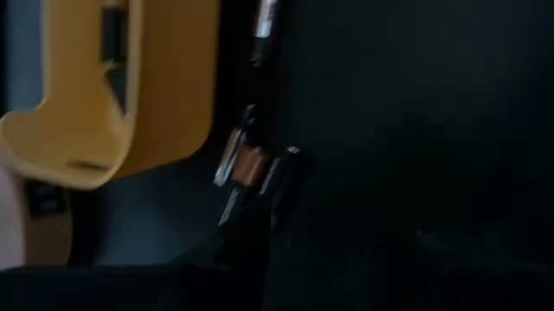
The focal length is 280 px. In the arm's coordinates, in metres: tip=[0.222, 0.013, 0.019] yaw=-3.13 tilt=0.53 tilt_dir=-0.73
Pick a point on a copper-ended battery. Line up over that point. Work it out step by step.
Copper-ended battery: at (247, 164)
Going straight down, the gripper lands at: (322, 198)
Offset right in the picture ≈ -0.036 m
Offset up in the picture ≈ 0.015 m
Picture right, in the arm's axes = (cos(yaw), sin(yaw)) = (cos(-3.13), sin(-3.13)) = (-1.000, -0.012)
Picture up, in the arm's axes = (-sin(yaw), cos(yaw)) = (0.012, -1.000)
Move = offset right · picture right + offset up · picture up = -0.036 · (-1.000, -0.012) + 0.015 · (0.012, -1.000) = (0.036, -0.015) m
Goal = tip + move = (0.222, 0.013) + (0.036, -0.015) = (0.258, -0.002) m
Length of the move = √(0.036² + (-0.015)²) = 0.039 m
Lined up before moving (within 0.02 m)? 0.039 ≥ 0.02, so no
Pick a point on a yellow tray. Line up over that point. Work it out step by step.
Yellow tray: at (157, 104)
Going straight down, the gripper lands at: (322, 198)
Offset right in the picture ≈ -0.054 m
Offset up in the picture ≈ 0.041 m
Picture right, in the arm's axes = (cos(yaw), sin(yaw)) = (cos(-3.13), sin(-3.13)) = (-1.000, -0.012)
Picture up, in the arm's axes = (-sin(yaw), cos(yaw)) = (0.012, -1.000)
Move = offset right · picture right + offset up · picture up = -0.054 · (-1.000, -0.012) + 0.041 · (0.012, -1.000) = (0.054, -0.040) m
Goal = tip + move = (0.222, 0.013) + (0.054, -0.040) = (0.276, -0.027) m
Length of the move = √(0.054² + (-0.040)²) = 0.067 m
Lined up before moving (within 0.02 m)? 0.067 ≥ 0.02, so no
